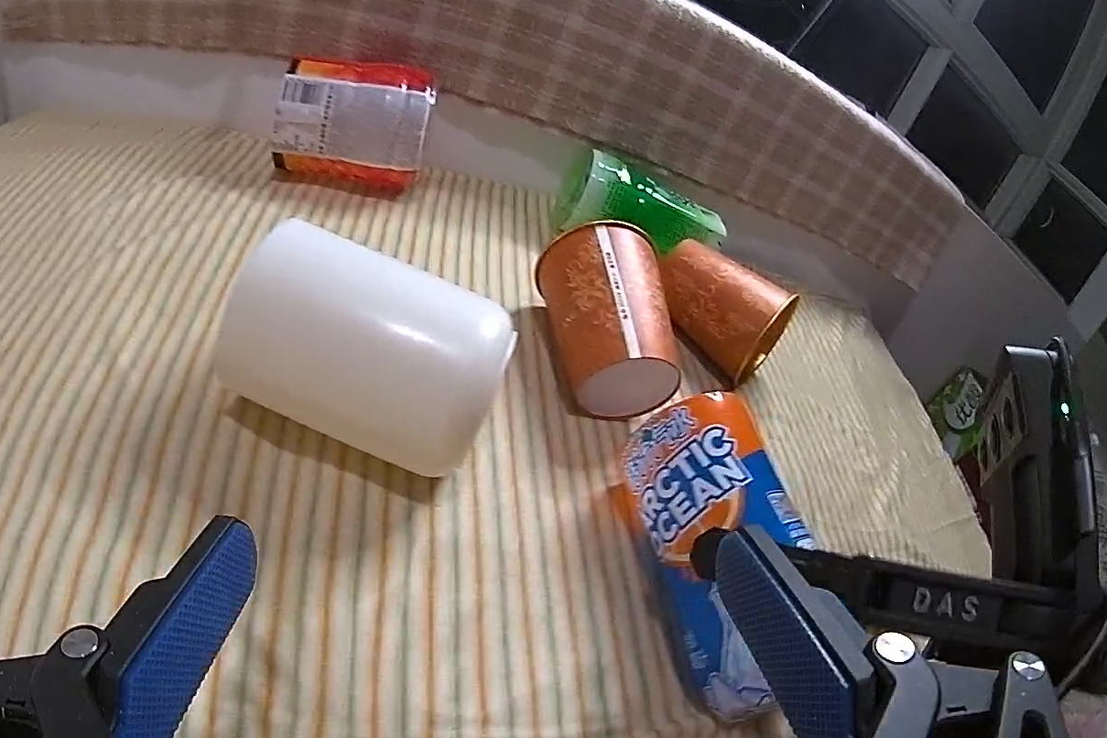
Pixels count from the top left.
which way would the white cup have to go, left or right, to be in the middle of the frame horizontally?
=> Right
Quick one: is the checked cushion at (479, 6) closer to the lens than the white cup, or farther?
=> Farther
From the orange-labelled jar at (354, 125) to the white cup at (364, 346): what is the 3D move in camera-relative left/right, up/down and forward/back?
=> Right: 38 mm / down: 141 mm / back: 131 mm
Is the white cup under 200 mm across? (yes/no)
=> Yes
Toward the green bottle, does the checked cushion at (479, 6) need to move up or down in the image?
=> Down
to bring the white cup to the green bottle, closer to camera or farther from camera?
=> Farther
